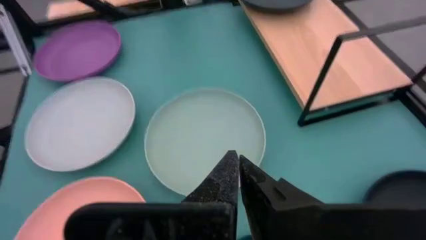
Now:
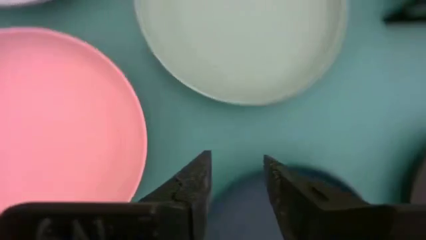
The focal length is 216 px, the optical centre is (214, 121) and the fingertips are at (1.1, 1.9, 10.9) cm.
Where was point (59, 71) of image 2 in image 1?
[98, 198]
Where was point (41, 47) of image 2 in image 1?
[90, 186]
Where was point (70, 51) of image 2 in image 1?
[106, 184]
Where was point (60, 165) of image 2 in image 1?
out of view
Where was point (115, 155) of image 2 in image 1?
out of view
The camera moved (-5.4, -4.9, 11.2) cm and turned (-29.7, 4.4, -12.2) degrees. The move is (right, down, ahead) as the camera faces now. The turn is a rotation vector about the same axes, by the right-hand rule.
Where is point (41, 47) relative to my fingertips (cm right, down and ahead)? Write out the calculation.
Match in image 1: (90, 186)
Lens distortion: small
Corrected for the turn = (90, 186) rotated by (29.7, -4.4, 12.2) degrees = (66, 41)
Disparity in x = 66 - 41 = 25 px
Pixels from centre = 66 - 214 = -148 px
Depth = (focal length * move right - pixels from centre * move ahead) / disparity = (216 * (-5.4) - (-148) * 11.2) / 25 = (-1166.4 - (-1657.6)) / 25 = 491.2 / 25 = 19.6 cm
Right of the camera ~ -15.9 cm
Down from the camera ~ -6.8 cm
Offset = (right, down, depth) - fingertips = (-15.9, -6.8, 19.6) - (1.1, 1.9, 10.9) = (-17.0, -8.7, 8.7) cm
Between the fingers? no
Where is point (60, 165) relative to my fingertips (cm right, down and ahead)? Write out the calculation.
Match in image 1: out of view, so can't triangulate
Estimated depth ~ 20.3 cm
Right of the camera ~ -14.7 cm
Down from the camera ~ 4.2 cm
Offset = (right, down, depth) - fingertips = (-14.7, 4.2, 20.3) - (1.1, 1.9, 10.9) = (-15.8, 2.3, 9.4) cm
Between the fingers? no
